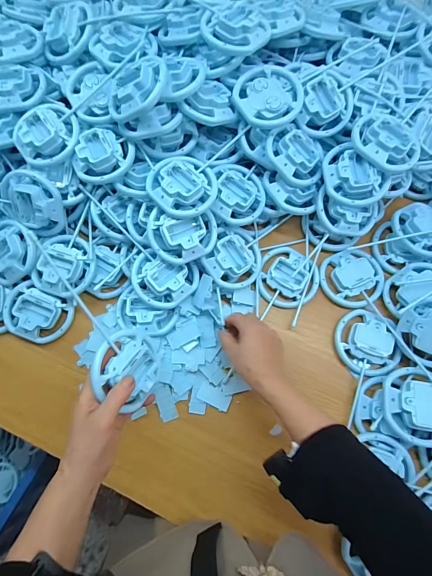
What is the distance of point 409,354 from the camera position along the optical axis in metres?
0.478

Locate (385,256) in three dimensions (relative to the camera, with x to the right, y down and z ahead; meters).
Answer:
(0.296, -0.056, 0.552)

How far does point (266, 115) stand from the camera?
1.582ft

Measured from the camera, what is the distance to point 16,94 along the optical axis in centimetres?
50.0

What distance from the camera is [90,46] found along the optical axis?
0.506m

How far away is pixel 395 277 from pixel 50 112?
618mm

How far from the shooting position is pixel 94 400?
376mm

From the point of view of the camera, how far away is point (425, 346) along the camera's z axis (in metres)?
0.463

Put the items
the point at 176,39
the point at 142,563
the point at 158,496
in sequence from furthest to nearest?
the point at 176,39, the point at 158,496, the point at 142,563

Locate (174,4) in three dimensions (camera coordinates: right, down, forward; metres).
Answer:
(-0.070, -0.474, 0.529)

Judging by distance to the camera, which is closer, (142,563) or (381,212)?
(142,563)

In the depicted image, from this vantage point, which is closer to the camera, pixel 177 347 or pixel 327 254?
pixel 177 347

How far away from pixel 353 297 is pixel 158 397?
357 millimetres

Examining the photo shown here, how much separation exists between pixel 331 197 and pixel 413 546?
1.421 ft

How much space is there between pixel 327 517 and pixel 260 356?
18.2cm

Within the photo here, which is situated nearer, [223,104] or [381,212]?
[223,104]

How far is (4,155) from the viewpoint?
1.821 ft

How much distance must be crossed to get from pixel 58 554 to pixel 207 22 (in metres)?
0.689

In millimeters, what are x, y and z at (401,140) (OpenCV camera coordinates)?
(273, -217, 465)

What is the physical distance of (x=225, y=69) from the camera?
1.629ft

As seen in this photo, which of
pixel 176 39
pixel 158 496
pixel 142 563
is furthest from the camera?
pixel 176 39

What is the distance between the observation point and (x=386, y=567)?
0.963 ft

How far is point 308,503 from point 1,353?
0.493m
